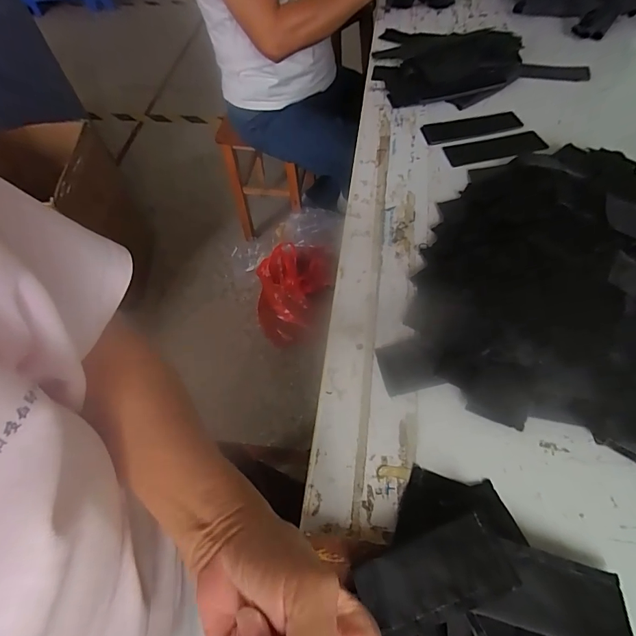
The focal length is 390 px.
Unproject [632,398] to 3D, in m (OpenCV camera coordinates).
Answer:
(0.289, 0.074, 0.357)

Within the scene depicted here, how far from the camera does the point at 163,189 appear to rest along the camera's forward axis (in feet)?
5.80

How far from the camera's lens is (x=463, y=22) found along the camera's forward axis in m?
0.81

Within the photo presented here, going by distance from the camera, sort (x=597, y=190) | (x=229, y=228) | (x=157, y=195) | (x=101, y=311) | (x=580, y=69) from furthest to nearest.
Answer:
1. (x=157, y=195)
2. (x=229, y=228)
3. (x=580, y=69)
4. (x=597, y=190)
5. (x=101, y=311)

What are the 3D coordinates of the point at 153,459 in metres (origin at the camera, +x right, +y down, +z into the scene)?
(-0.097, 0.083, 0.229)

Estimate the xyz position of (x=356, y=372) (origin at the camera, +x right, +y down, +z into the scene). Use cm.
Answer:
(4.1, 5.8, 41.5)

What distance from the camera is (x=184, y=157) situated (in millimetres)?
1793

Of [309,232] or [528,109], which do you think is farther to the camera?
[309,232]

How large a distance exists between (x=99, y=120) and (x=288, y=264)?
1.82 metres

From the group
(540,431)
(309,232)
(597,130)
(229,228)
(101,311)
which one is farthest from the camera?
(229,228)

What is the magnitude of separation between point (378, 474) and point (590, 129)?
62.6cm

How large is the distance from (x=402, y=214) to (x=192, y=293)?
114.4 cm

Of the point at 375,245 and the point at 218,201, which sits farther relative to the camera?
the point at 218,201

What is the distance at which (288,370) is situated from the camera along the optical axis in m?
1.23

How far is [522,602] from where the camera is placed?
0.28 m

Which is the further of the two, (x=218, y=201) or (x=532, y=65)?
(x=218, y=201)

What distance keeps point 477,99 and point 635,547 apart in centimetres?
64.5

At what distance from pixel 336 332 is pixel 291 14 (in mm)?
689

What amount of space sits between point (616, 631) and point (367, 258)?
40.0cm

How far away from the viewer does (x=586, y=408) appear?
0.36 m

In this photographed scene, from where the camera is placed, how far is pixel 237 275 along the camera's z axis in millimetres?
1423

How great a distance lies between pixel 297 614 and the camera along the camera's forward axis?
0.16 metres

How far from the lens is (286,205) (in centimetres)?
152.7
